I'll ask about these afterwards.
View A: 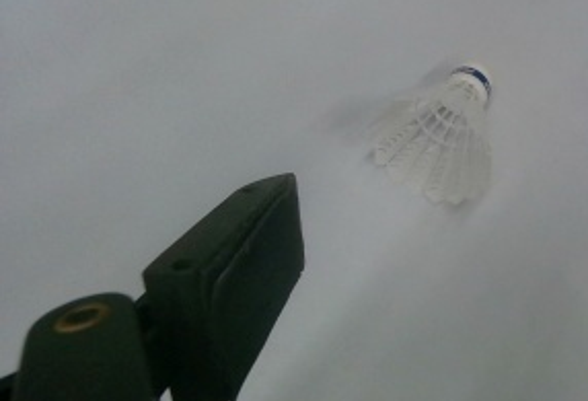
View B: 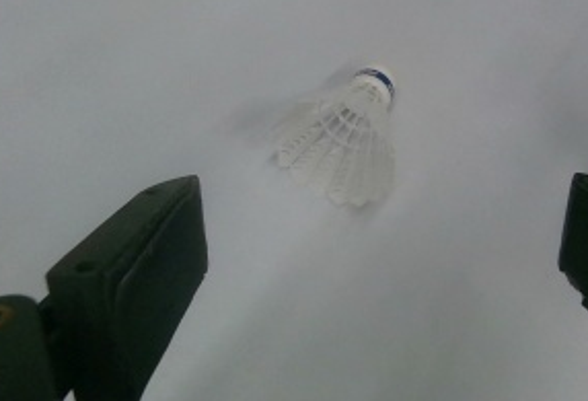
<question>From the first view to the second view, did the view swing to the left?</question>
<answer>no</answer>
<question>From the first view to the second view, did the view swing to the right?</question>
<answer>yes</answer>
